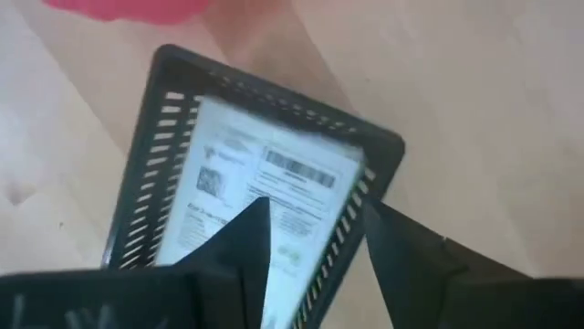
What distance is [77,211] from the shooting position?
7.83 inches

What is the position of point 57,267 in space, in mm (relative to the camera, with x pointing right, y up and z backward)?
(-168, -75, -209)

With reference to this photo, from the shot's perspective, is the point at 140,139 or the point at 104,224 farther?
the point at 104,224

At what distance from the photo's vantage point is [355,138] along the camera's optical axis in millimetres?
131

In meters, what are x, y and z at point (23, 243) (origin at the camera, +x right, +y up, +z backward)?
(-0.191, -0.057, -0.208)

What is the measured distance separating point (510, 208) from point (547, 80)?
7.3cm

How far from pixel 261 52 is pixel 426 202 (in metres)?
0.131

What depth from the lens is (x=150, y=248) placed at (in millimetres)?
150

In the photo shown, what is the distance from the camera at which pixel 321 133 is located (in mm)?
135

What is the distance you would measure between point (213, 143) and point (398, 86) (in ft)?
0.346

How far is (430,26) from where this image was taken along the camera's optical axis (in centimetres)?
15.7

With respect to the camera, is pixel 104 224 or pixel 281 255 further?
pixel 104 224

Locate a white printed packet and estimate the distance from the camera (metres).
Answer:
[246,174], 0.143 metres

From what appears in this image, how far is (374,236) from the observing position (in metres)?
0.090

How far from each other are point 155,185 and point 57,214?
11.7cm

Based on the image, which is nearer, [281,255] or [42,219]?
[281,255]

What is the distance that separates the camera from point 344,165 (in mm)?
138

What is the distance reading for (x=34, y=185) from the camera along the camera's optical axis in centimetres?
19.8
